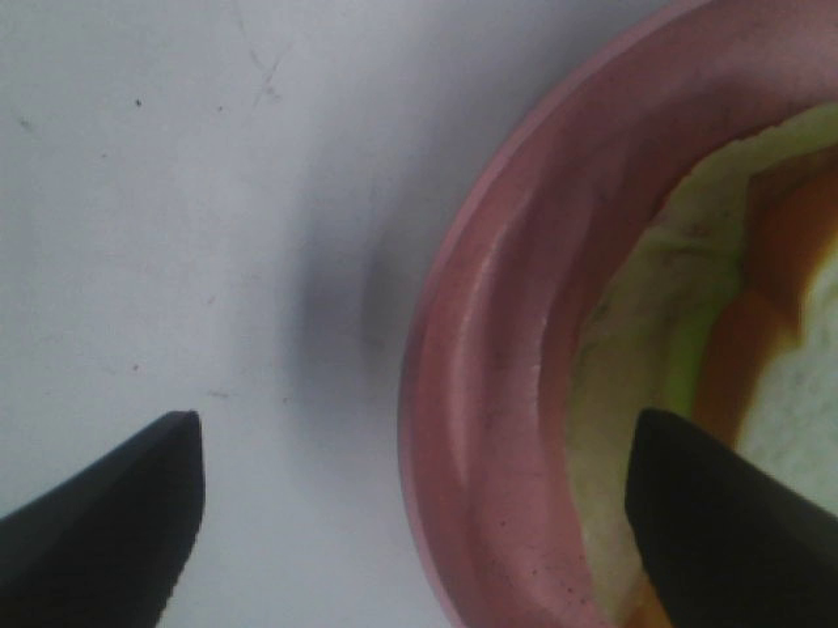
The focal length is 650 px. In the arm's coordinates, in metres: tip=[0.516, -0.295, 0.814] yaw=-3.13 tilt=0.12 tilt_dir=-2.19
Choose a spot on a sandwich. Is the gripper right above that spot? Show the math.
Sandwich: at (786, 275)
Going straight down, the gripper lands at: (399, 342)
Error right in the picture ≈ 0.078 m
Error up in the picture ≈ 0.030 m
Picture right, in the arm's axes = (cos(yaw), sin(yaw)) = (cos(-3.13), sin(-3.13)) = (-1.000, -0.012)
Picture up, in the arm's axes = (-sin(yaw), cos(yaw)) = (0.012, -1.000)
Move = error right · picture right + error up · picture up = 0.078 · (-1.000, -0.012) + 0.030 · (0.012, -1.000) = (-0.078, -0.031) m
Target = tip + move = (0.516, -0.295) + (-0.078, -0.031) = (0.438, -0.326) m
Distance to move = √((-0.078)² + (-0.031)²) = 0.084 m
Lined up (within 0.02 m)? 0.084 ≥ 0.02, so no
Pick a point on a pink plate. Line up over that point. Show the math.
Pink plate: at (498, 368)
Going straight down, the gripper lands at: (399, 342)
Error right in the picture ≈ 0.027 m
Error up in the picture ≈ -0.004 m
Picture right, in the arm's axes = (cos(yaw), sin(yaw)) = (cos(-3.13), sin(-3.13)) = (-1.000, -0.012)
Picture up, in the arm's axes = (-sin(yaw), cos(yaw)) = (0.012, -1.000)
Move = error right · picture right + error up · picture up = 0.027 · (-1.000, -0.012) + (-0.004) · (0.012, -1.000) = (-0.027, 0.004) m
Target = tip + move = (0.516, -0.295) + (-0.027, 0.004) = (0.489, -0.291) m
Distance to move = √((-0.027)² + 0.004²) = 0.027 m
Already lined up (within 0.02 m)? 0.027 ≥ 0.02, so no
